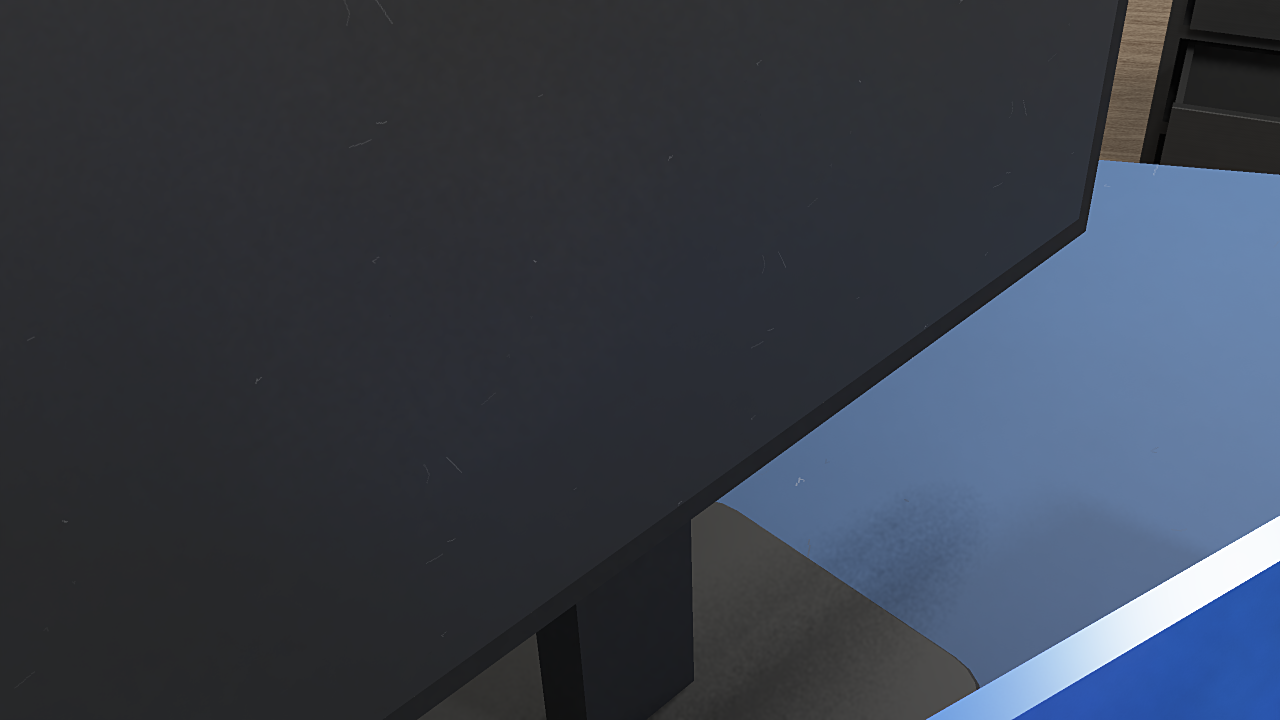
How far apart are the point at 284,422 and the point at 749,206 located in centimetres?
16.4

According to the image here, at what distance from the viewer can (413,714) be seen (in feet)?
1.434

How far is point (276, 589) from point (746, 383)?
18.0cm

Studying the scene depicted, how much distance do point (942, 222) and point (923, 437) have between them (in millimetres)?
186

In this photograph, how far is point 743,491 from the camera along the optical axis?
672 millimetres

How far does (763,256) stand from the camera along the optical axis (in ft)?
1.511

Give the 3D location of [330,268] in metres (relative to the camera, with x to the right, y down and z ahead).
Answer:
(-0.071, -0.021, 0.337)

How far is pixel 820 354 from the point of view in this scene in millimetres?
513

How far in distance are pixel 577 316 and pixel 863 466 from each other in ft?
1.005

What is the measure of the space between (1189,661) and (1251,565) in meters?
0.037

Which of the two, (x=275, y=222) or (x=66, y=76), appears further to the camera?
(x=275, y=222)

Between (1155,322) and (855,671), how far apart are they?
295 millimetres

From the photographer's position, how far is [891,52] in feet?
1.512

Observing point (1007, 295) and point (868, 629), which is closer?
point (868, 629)

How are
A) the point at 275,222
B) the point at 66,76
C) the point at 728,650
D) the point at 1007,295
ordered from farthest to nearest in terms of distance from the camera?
the point at 1007,295
the point at 728,650
the point at 275,222
the point at 66,76

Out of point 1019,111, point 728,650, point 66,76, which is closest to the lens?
point 66,76

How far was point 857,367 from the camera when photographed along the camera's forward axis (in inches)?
21.11

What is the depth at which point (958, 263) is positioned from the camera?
1.825 ft

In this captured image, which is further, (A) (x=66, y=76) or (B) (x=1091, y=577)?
(B) (x=1091, y=577)

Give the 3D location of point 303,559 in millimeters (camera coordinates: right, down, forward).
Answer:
(-86, 51, 373)

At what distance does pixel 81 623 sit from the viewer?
331 millimetres

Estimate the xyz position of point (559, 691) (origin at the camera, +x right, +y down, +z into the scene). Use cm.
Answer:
(-3.0, 12.2, 53.7)

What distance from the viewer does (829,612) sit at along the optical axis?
0.600 m
